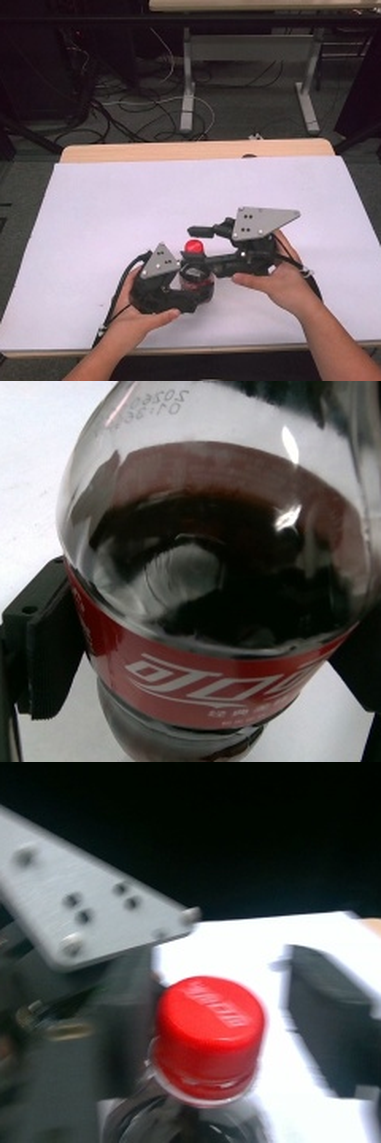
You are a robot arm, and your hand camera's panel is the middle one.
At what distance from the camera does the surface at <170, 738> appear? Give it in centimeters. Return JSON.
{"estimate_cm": 8.5}
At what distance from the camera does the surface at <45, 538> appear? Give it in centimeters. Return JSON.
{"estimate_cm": 23.6}
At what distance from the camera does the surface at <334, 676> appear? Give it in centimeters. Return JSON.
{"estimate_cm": 20.1}
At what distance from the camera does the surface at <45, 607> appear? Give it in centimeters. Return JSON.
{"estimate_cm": 7.5}
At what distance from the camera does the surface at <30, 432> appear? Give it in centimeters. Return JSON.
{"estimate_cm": 32.0}
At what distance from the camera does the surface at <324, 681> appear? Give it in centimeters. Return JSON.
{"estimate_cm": 19.8}
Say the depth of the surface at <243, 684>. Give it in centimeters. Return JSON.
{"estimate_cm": 6.6}
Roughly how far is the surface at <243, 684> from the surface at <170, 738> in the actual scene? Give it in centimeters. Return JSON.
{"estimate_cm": 3.1}
